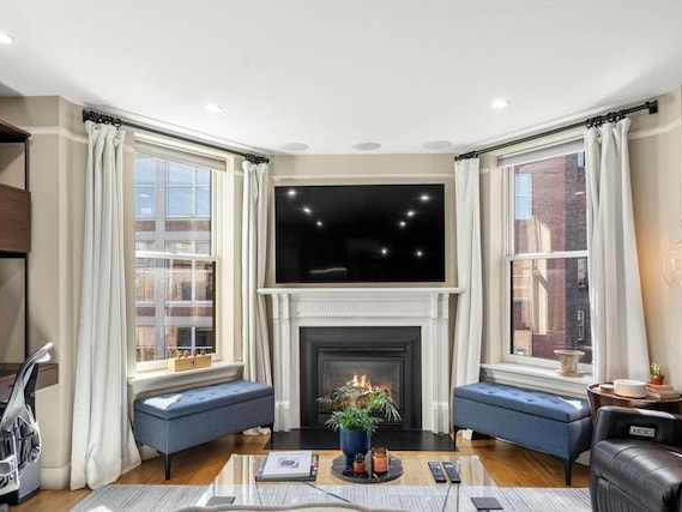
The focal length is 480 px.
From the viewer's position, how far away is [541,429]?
3338mm

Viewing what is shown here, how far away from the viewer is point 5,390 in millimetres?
2615

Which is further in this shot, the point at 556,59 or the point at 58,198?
the point at 58,198

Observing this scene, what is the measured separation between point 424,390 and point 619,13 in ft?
10.6

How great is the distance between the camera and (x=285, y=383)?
14.5ft

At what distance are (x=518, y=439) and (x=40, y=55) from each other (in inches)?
152

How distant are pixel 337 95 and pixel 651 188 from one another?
2.21m

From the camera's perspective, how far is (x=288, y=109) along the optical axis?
3.42 metres

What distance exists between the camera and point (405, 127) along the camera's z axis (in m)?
3.82

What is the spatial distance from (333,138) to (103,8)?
2199 millimetres

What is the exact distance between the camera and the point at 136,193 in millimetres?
3891

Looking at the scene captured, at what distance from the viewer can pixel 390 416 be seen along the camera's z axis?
4367mm

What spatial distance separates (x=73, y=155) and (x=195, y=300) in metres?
1.55

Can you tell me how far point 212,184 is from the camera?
4.39 meters

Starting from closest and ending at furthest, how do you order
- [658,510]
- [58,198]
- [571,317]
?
[658,510]
[58,198]
[571,317]

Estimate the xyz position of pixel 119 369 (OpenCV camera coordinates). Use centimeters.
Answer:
(-156, 80, 338)

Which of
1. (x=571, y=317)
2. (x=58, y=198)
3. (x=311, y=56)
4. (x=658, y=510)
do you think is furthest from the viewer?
(x=571, y=317)

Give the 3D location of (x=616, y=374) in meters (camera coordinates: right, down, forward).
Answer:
(1.87, 0.81, 3.31)

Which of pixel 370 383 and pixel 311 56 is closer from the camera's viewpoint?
pixel 311 56

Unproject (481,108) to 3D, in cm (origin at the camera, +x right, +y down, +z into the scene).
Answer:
(100, -105, 345)

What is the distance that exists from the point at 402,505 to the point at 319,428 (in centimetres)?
220

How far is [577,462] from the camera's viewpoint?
3615 millimetres
